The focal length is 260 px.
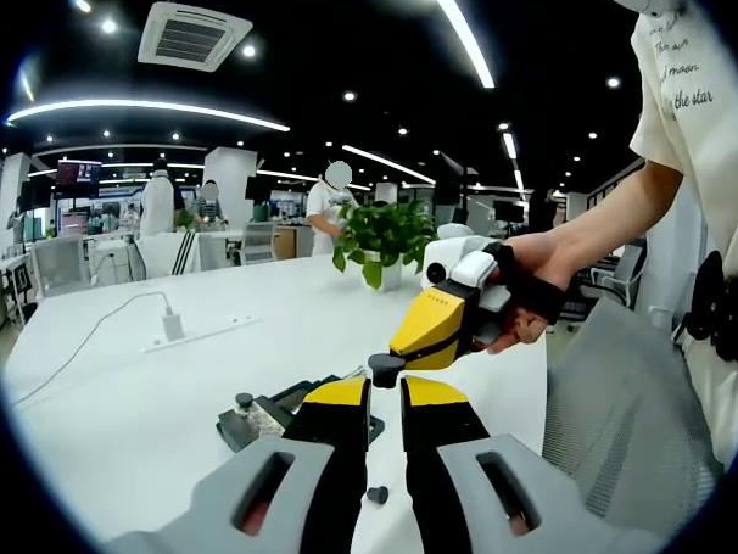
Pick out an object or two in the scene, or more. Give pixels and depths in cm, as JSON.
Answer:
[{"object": "small dark rubber stopper", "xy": [384, 369], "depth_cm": 11.1}, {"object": "potted plant", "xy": [384, 234], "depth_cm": 75.6}]

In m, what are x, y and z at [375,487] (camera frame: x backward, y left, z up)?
(-0.179, -0.004, -0.194)

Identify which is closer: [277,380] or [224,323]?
[277,380]

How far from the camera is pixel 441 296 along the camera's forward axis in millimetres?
140

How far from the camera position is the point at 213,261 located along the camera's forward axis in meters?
1.076

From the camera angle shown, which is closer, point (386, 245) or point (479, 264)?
point (479, 264)

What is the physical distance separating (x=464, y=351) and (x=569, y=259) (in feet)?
0.469

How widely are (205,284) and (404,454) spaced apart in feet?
2.791

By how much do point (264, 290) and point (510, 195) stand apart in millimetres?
5999

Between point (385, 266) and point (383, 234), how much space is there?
9.5cm

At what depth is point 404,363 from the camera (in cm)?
11.7

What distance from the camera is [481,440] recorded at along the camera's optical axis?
5.7cm

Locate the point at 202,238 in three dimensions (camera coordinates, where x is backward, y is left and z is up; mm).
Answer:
(-1021, 782, 175)

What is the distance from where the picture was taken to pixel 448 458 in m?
0.052

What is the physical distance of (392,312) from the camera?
2.131ft

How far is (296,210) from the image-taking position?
5.485m

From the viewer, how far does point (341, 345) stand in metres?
0.468

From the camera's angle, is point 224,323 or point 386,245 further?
point 386,245
